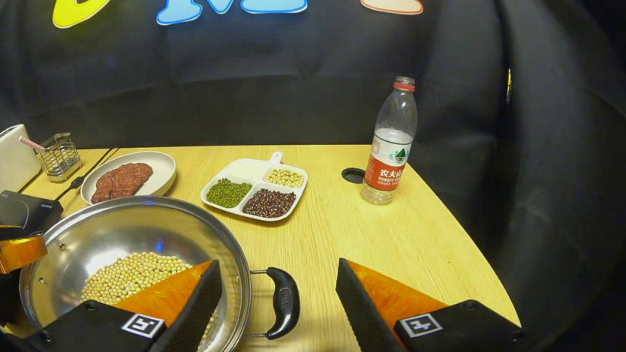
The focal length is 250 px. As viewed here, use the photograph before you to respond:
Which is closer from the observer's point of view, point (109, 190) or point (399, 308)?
point (399, 308)

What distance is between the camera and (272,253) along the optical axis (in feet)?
0.987

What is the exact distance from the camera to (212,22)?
16.21 inches

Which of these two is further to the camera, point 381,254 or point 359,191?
point 359,191

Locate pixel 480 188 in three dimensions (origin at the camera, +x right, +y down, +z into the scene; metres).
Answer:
(0.622, 0.061, 0.733)

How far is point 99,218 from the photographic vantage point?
22.5cm

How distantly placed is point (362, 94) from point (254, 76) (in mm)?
271

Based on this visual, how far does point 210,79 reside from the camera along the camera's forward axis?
0.493 meters

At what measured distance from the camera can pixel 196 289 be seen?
97 mm

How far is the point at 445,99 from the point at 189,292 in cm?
73.3

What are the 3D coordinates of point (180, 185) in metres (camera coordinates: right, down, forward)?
(-0.258, 0.023, 0.420)

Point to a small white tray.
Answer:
(254, 188)

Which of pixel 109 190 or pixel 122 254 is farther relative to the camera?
pixel 109 190

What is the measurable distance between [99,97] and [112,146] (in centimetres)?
18.4

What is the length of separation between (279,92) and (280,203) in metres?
0.321

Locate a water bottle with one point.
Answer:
[390,143]

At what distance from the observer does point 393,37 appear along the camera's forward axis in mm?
488

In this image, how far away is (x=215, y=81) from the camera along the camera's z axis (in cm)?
49.8

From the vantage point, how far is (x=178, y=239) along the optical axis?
260 mm
